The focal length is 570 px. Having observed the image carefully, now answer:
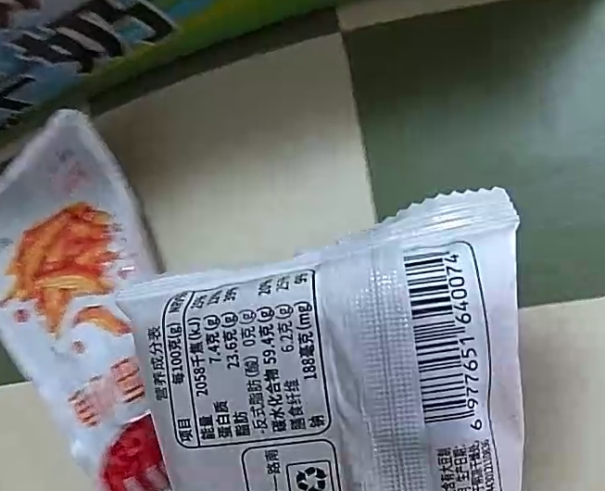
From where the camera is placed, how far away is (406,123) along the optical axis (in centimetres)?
14.4

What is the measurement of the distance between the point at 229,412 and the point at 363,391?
0.025m

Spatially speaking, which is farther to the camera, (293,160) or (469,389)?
(293,160)

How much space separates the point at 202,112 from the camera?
0.532 ft

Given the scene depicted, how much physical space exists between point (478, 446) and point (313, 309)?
1.48 inches

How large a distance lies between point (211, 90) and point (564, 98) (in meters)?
0.097

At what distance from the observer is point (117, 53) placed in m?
0.152

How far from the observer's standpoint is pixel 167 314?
105 millimetres

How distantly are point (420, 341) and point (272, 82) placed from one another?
93 millimetres

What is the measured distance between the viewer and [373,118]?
14.6 cm

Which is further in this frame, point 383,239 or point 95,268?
point 95,268

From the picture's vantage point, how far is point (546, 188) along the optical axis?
0.132 metres

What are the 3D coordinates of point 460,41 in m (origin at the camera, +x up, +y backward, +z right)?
(0.055, -0.140, 0.040)

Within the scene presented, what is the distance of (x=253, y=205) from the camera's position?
157mm

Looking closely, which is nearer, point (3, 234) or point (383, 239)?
point (383, 239)

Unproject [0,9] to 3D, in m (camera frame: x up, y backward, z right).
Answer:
(0.056, -0.108, -0.068)

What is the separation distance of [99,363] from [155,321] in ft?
0.230

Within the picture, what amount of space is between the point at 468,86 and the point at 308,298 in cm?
7.7

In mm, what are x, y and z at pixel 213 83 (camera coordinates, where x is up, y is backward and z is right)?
(48, -162, -26)

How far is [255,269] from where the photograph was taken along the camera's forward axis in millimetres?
108

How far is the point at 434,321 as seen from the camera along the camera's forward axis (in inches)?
3.66
